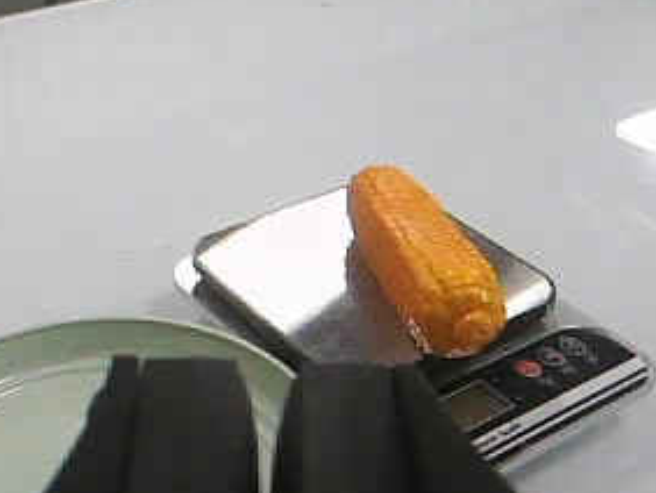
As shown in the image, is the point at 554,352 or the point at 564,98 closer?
the point at 554,352

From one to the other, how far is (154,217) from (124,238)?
0.092 ft

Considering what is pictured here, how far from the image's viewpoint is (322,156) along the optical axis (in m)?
0.739

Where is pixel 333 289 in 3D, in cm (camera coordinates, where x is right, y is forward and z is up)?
(0.3, 54.1, -2.0)

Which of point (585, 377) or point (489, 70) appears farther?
point (489, 70)

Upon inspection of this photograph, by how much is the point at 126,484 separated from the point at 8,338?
445 mm

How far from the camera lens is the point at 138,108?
0.792 metres

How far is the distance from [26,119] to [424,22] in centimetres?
35.1

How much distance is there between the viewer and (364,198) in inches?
21.72

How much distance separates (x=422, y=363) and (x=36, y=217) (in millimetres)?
275

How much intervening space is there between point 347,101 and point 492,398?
357 mm

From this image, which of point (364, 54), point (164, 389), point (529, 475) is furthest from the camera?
point (364, 54)

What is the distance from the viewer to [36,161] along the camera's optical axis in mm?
722

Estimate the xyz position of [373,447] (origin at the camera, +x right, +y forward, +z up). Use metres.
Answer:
(0.004, 0.103, -0.018)

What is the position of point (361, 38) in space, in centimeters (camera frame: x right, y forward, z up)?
(2.7, 91.5, 16.8)

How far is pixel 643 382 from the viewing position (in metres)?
0.518

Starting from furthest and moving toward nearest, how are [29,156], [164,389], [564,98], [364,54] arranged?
[364,54]
[564,98]
[29,156]
[164,389]

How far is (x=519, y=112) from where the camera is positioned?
80.3 cm

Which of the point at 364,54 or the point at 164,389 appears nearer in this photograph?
the point at 164,389

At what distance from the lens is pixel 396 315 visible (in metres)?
0.527

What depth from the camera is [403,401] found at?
10.8cm

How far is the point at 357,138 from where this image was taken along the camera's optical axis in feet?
2.502
